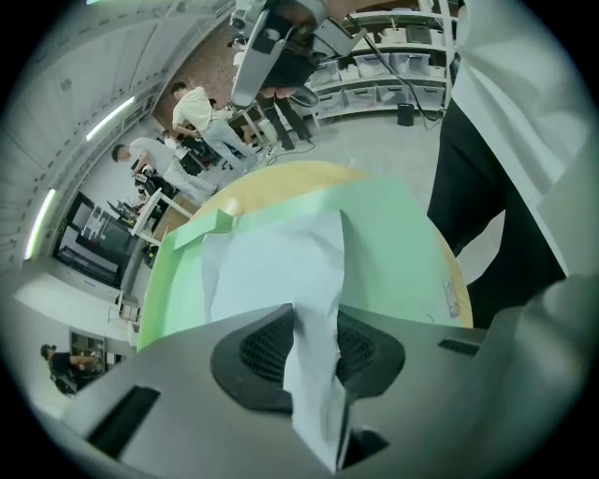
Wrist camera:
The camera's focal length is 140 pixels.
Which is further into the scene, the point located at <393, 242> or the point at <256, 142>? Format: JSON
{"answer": "point at <256, 142>"}
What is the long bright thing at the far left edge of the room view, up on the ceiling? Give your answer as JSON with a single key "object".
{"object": "ceiling light"}
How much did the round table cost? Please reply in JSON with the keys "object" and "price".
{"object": "round table", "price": "can't tell from the photo"}
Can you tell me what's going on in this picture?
A fisheye view from a gripper shows a crumpled pale sheet or cloth at its jaws above a green surface on a round table, with several people and storage shelves in the workshop-like room behind.
